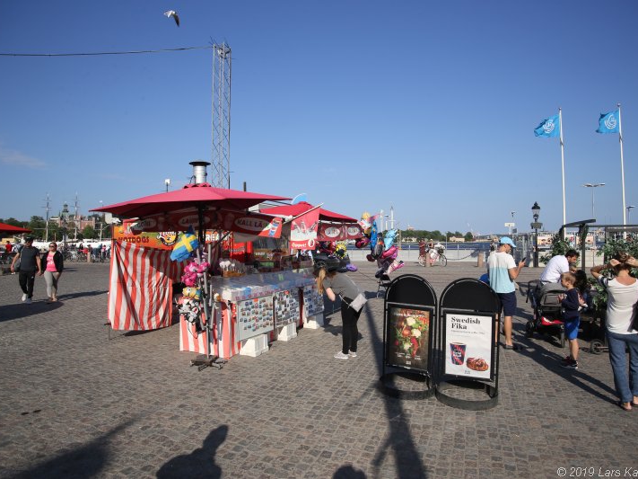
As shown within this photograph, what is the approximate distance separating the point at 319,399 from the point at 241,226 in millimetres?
3190

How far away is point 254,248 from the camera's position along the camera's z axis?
32.9 feet

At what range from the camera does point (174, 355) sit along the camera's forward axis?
271 inches

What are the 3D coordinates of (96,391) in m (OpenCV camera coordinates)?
(-2.80, 1.91, 5.25)

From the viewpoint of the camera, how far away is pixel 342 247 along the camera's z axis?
41.6ft

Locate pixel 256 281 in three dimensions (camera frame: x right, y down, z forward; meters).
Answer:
(-1.12, 0.76, 7.36)

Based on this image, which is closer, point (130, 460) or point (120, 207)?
point (130, 460)

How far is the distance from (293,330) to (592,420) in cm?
505

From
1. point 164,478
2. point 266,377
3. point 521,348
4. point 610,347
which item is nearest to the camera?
point 164,478

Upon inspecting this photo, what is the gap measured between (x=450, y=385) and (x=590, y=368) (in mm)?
2402

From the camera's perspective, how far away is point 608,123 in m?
24.7

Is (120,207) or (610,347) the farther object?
(120,207)

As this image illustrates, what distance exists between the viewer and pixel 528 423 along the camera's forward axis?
4.17 m

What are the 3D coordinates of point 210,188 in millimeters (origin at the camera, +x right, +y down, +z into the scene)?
(-1694, -798, 6457)

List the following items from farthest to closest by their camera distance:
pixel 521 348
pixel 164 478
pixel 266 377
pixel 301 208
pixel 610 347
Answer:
1. pixel 301 208
2. pixel 521 348
3. pixel 266 377
4. pixel 610 347
5. pixel 164 478

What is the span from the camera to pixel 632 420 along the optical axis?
13.7 feet

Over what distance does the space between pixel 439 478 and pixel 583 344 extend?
5.48m

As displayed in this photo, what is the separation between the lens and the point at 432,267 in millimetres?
26925

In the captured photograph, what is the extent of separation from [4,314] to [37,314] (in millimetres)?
687

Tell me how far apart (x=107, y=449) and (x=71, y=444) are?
397 mm

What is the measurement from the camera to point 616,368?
14.7 feet

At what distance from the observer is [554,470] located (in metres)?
3.32

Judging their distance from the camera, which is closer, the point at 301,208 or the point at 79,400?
the point at 79,400
